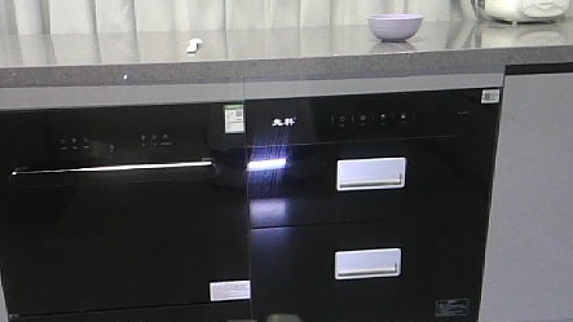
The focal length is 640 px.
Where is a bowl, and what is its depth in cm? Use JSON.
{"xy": [395, 26], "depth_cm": 152.1}
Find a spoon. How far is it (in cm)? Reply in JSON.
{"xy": [194, 44], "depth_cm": 156.8}
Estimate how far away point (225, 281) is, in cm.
159.0
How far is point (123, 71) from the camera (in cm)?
137.8
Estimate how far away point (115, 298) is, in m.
1.58
